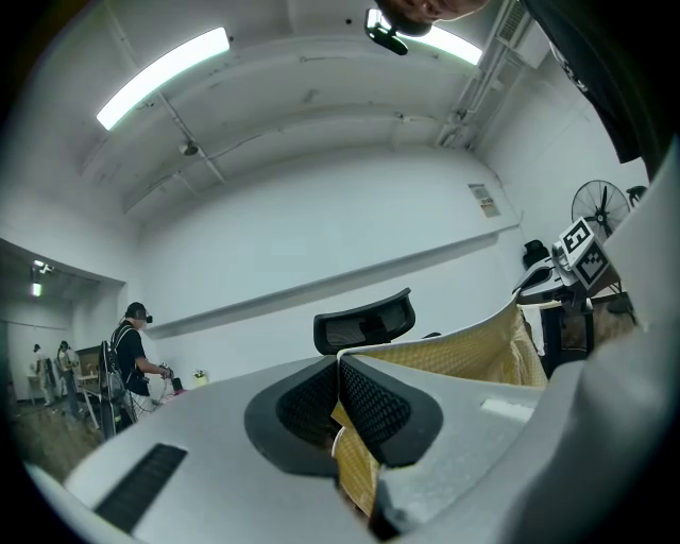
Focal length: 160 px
Which one's further back, the spot at pixel (241, 296) or the spot at pixel (403, 163)?
[A] the spot at pixel (241, 296)
[B] the spot at pixel (403, 163)
B
what is distance of the spot at pixel (383, 219) to the camera
[A] 483 cm
[B] 165 cm
[C] 282 cm
B
In this image, which is closer: the spot at pixel (364, 131) or the spot at pixel (292, 275)?
[A] the spot at pixel (292, 275)
[B] the spot at pixel (364, 131)
A
In this picture, how far from the camera is the spot at pixel (470, 234)?
[A] 730 cm
[B] 348 cm
[C] 166 cm
[D] 79 cm
C
